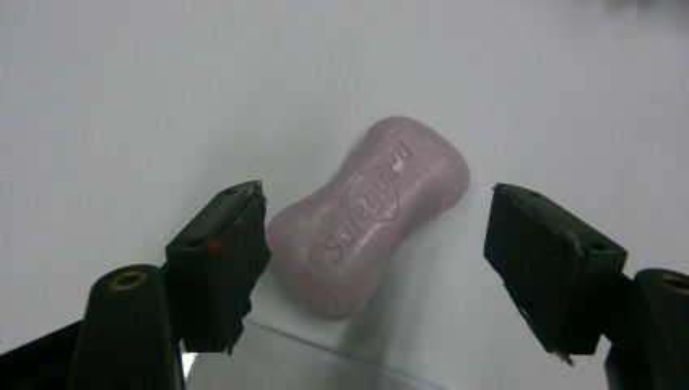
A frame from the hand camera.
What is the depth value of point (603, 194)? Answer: Estimated at 169 millimeters.
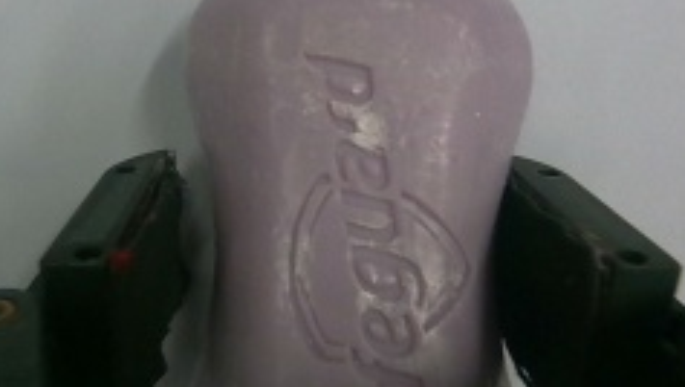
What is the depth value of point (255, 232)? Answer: Estimated at 78 millimeters.
